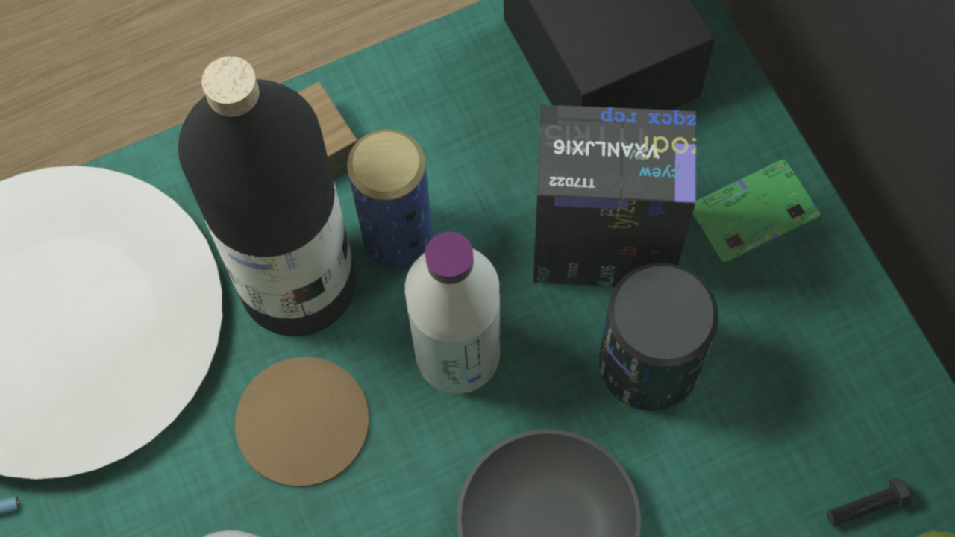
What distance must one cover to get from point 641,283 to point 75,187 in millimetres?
443

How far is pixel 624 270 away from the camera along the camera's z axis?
1112 mm

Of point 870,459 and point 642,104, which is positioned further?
point 642,104

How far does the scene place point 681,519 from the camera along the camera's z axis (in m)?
1.077

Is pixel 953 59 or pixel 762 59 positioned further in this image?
pixel 762 59

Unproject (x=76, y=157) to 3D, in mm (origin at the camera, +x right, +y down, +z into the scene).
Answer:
(-579, -160, 2210)

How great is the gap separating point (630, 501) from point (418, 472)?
0.503 ft

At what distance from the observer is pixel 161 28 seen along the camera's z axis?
7.506 feet

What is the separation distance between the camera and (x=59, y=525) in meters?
1.083

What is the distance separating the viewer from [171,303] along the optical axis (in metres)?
1.136

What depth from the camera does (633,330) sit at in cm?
101.4

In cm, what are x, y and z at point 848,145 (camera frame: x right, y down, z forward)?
(31.7, -10.5, 130.7)

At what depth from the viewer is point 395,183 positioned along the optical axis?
103.1 centimetres

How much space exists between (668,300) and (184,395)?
1.154 ft

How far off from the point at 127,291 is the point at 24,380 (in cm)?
9.8

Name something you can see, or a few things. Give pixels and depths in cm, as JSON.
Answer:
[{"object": "box", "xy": [612, 192], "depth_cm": 99.9}, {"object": "bolt", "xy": [872, 503], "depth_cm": 106.5}]

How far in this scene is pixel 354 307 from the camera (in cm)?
114.1
